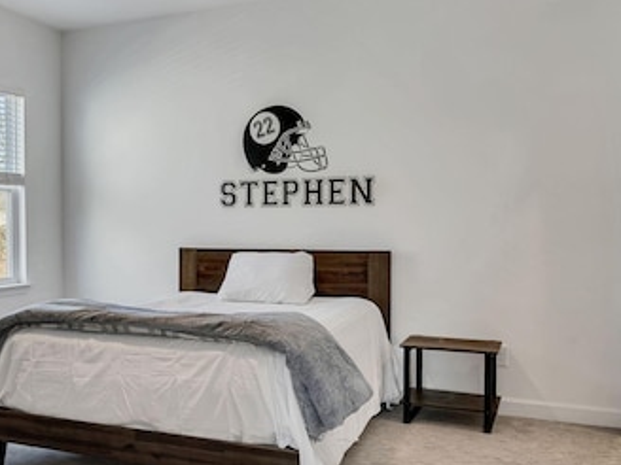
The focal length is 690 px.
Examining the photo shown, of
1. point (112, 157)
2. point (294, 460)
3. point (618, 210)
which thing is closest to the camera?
point (294, 460)

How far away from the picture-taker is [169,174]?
5.26m

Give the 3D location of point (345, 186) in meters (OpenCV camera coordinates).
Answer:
(0.22, -0.32, 4.80)

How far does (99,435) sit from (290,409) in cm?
92

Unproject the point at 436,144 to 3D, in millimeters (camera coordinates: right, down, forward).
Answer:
(787, -568, 4624)

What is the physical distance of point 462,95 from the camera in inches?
180

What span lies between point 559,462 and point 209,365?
190 cm

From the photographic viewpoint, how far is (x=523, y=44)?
4458 millimetres

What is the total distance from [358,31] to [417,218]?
1.32 metres

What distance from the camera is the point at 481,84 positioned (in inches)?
178

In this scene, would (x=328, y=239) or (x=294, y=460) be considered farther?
(x=328, y=239)

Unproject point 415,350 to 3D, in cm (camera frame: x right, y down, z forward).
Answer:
(65, 75, 458)

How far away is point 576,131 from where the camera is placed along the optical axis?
4380 millimetres

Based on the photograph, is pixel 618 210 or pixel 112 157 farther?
pixel 112 157

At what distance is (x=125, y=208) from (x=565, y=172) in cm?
313

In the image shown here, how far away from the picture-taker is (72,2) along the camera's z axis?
4.76 metres

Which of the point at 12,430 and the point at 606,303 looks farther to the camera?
the point at 606,303

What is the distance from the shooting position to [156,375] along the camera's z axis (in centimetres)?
296

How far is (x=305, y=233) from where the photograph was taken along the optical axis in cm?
491

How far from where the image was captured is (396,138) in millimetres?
4702

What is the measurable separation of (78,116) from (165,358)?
10.5ft

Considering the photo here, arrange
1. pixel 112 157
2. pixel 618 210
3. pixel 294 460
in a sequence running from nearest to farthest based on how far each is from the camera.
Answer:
pixel 294 460
pixel 618 210
pixel 112 157

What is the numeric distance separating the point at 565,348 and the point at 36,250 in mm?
3776
